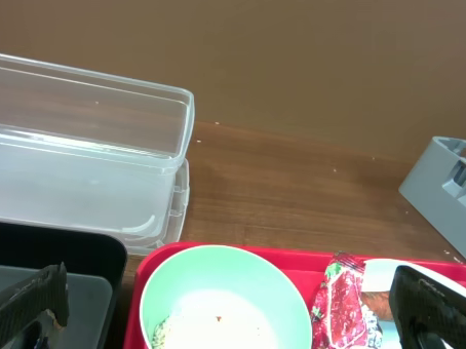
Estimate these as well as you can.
lateral gap to the green bowl at (x=208, y=272) = left 19 mm
the green bowl at (x=208, y=272) z-depth = 281 mm
